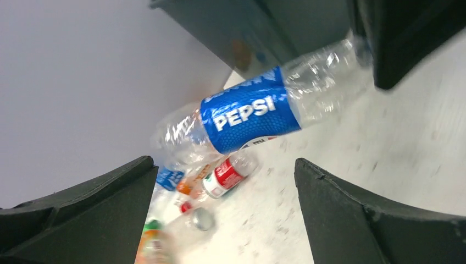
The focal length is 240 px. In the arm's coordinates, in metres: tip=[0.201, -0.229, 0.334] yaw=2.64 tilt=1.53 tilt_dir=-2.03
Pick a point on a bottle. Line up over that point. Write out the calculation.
Bottle: pixel (280, 102)
Going straight down, the gripper lands at: (369, 247)
Error right in the image ≈ 0.028 m (measured in the arm's xy plane; from this camera angle, the point appears left of the landing spot)
Error up in the image ≈ 0.060 m
Image right, in the arm's axes = (cos(yaw), sin(yaw)) = (cos(2.64), sin(2.64)) = (-0.877, 0.481)
Image up, in the arm's axes = (-sin(yaw), cos(yaw)) = (-0.481, -0.877)
Move = error right · image right + error up · image up = 0.028 · (-0.877, 0.481) + 0.060 · (-0.481, -0.877) = (-0.053, -0.039) m
Target = tip + move = (0.201, -0.229) + (-0.053, -0.039) = (0.148, -0.268) m
Length of the move = √((-0.053)² + (-0.039)²) = 0.066 m
Already lined up (within 0.02 m)? 0.066 ≥ 0.02, so no
